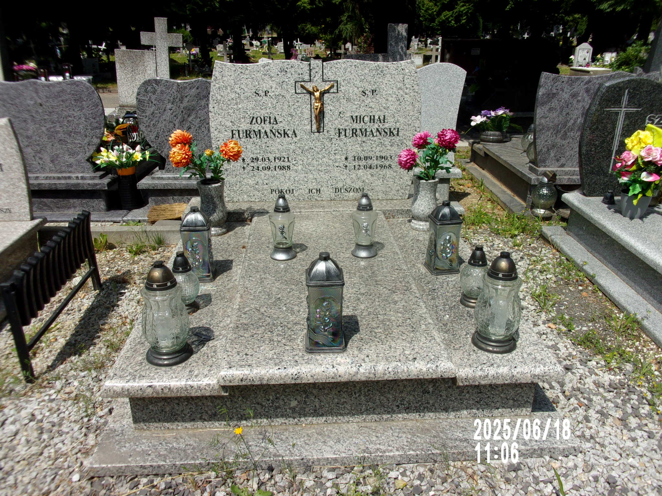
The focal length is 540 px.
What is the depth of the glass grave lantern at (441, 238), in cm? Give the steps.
Edge pixels: (446, 200), (441, 274)
Actual span: about 36.7 cm
Apparent span = sqrt((446 - 441)^2 + (274 - 200)^2) = 74 px
Depth = focal length * actual span / apparent span = 540 * 36.7 / 74 = 267.8 cm
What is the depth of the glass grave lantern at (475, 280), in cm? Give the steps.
Edge pixels: (481, 244), (463, 305)
Actual span: about 27.4 cm
Apparent span = sqrt((481 - 463)^2 + (305 - 244)^2) = 64 px
Depth = focal length * actual span / apparent span = 540 * 27.4 / 64 = 231.2 cm
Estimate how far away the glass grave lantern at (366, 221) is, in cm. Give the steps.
Edge pixels: (364, 192), (364, 258)
Actual span: about 32.9 cm
Apparent span = 258 - 192 = 66 px
Depth = focal length * actual span / apparent span = 540 * 32.9 / 66 = 269.2 cm
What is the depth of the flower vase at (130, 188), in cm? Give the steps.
Edge pixels: (124, 167), (132, 209)
Actual span: about 32.1 cm
Apparent span = sqrt((132 - 124)^2 + (209 - 167)^2) = 43 px
Depth = focal length * actual span / apparent span = 540 * 32.1 / 43 = 403.1 cm
